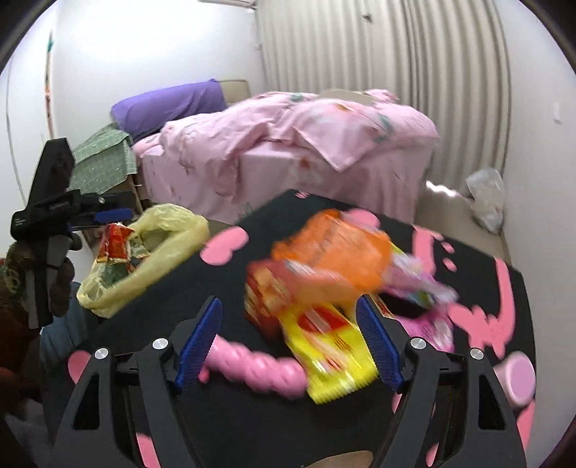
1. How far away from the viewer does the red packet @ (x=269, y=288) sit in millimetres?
Somewhere near 195 mm.
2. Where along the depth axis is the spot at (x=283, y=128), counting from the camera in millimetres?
514 mm, roughly.
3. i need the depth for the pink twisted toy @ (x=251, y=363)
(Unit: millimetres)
Close to 161 mm.
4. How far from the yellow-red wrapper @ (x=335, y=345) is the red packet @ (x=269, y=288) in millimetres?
About 77 mm.
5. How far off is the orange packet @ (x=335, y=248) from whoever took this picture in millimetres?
That's 249 mm.
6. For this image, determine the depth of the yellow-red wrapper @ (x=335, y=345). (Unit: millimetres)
Roughly 170 mm from the viewpoint.
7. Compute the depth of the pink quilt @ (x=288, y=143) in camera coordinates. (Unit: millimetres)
Maybe 524 mm.
